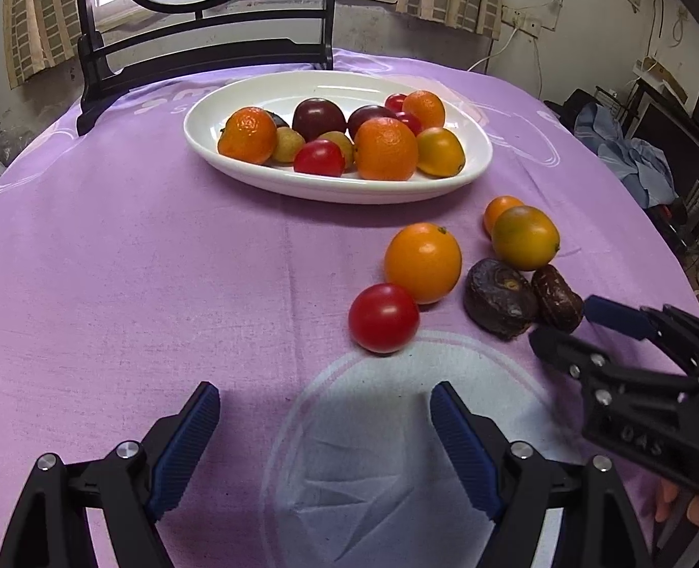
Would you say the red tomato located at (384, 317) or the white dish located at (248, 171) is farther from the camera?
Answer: The white dish
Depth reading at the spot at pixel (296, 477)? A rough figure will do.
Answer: Roughly 10 cm
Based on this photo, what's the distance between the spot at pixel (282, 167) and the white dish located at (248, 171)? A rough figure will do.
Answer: Roughly 5 cm
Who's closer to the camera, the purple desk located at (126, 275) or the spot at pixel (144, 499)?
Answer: The spot at pixel (144, 499)
